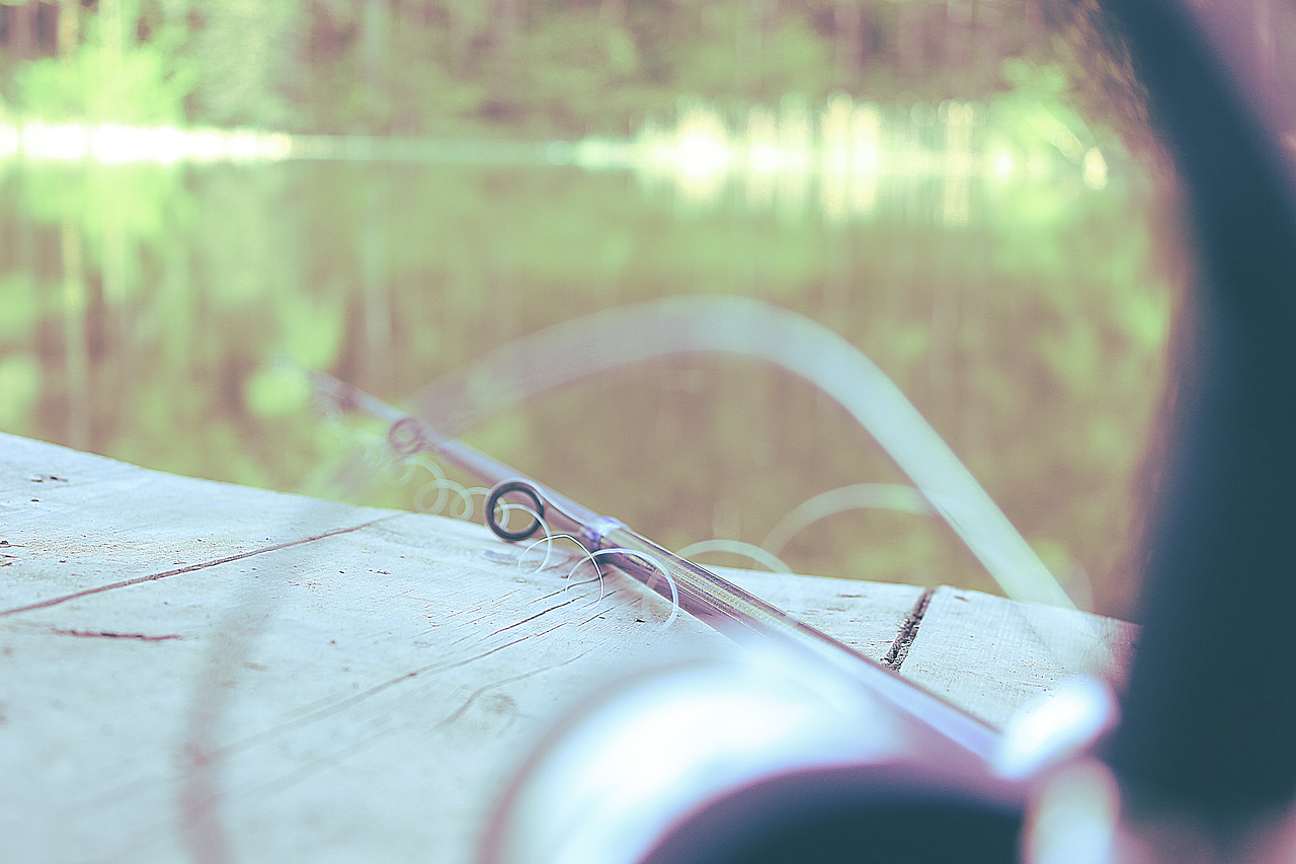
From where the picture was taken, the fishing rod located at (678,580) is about 0.93 meters away.
